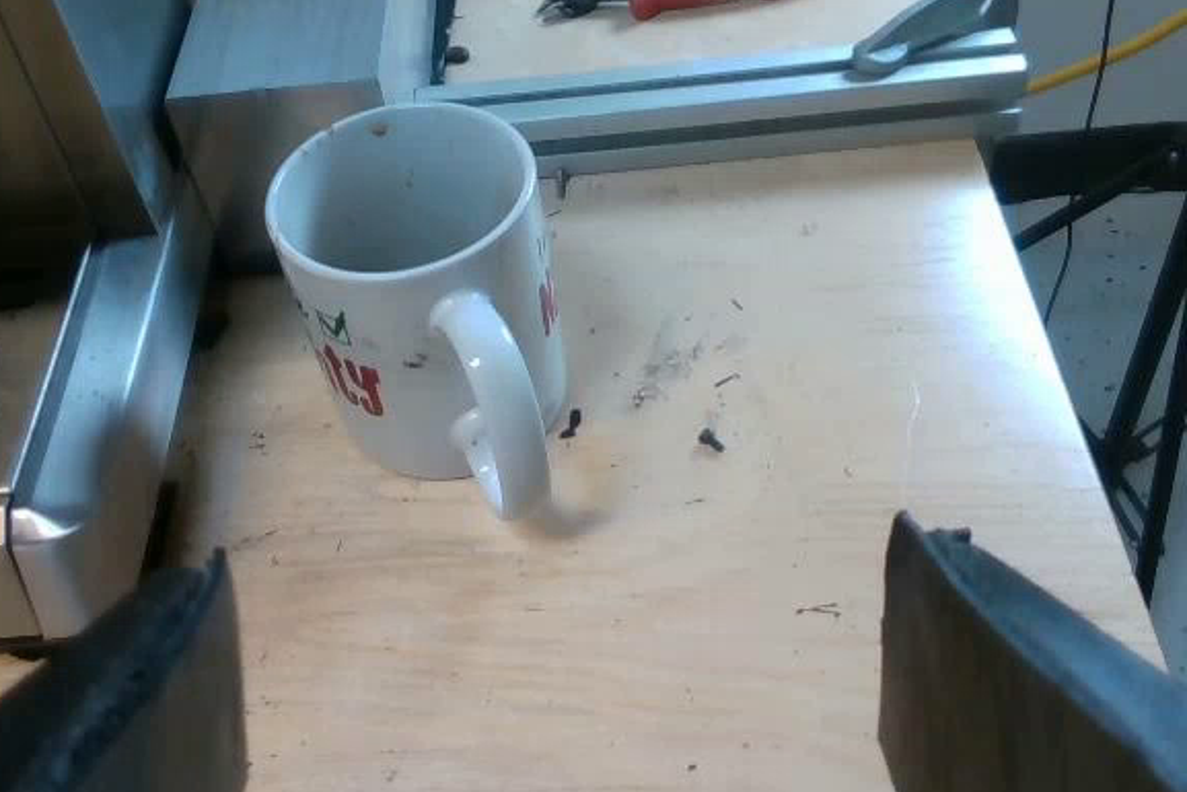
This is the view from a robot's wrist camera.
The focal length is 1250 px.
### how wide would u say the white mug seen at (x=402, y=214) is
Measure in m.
0.08 m.

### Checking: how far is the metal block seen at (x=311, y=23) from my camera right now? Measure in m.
0.47 m.

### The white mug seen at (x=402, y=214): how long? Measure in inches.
5 in.

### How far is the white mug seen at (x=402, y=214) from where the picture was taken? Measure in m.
0.43 m.

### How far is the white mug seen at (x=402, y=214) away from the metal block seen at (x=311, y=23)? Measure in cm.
10 cm.

